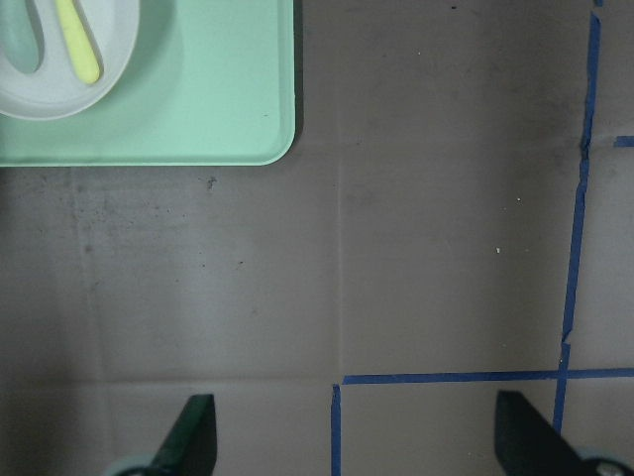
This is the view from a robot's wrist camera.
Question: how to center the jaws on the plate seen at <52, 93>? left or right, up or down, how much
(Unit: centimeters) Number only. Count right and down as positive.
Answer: -25.7, -16.5

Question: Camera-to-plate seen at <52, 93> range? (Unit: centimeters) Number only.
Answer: 41.6

